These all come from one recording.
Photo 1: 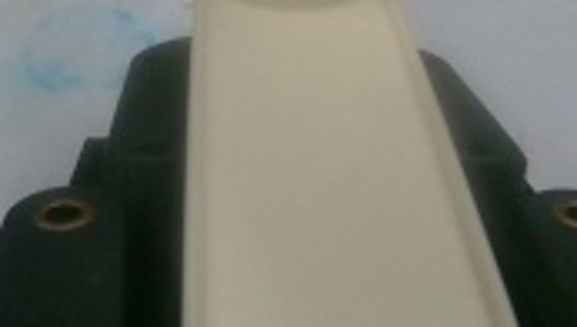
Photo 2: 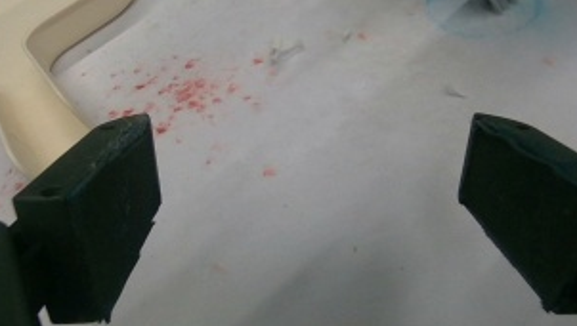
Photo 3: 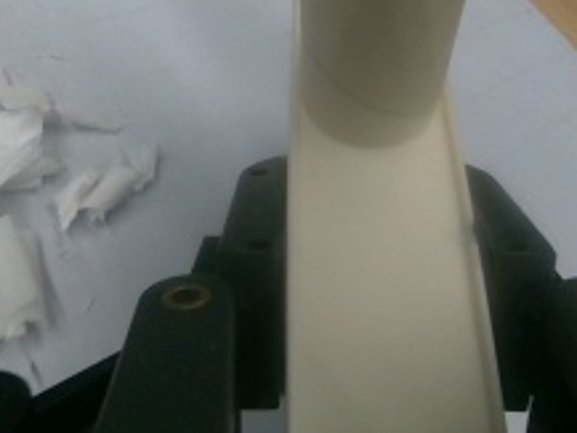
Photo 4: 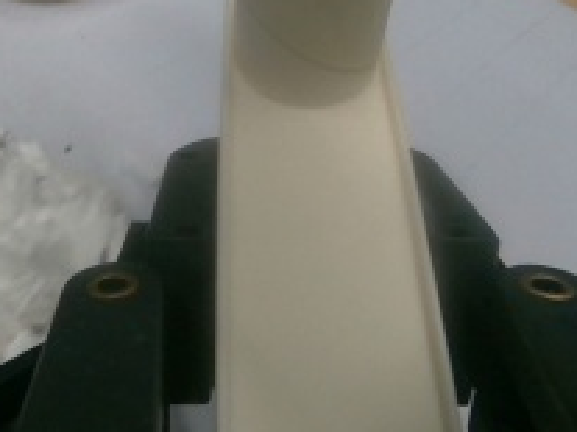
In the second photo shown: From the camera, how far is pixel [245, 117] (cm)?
16.6 cm
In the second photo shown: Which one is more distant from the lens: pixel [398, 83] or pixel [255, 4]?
pixel [255, 4]
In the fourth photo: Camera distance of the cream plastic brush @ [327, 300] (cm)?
7.8 cm
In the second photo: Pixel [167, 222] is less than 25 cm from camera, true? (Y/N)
Y
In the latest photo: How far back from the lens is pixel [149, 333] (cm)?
6.5 cm
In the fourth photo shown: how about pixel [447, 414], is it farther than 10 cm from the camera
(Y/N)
N
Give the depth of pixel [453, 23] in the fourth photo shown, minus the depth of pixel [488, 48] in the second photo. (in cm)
15.0 cm
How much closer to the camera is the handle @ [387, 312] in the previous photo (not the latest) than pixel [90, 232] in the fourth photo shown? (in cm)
11.9 cm
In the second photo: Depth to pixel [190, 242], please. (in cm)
14.0 cm
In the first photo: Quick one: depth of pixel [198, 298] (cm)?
7.1 cm
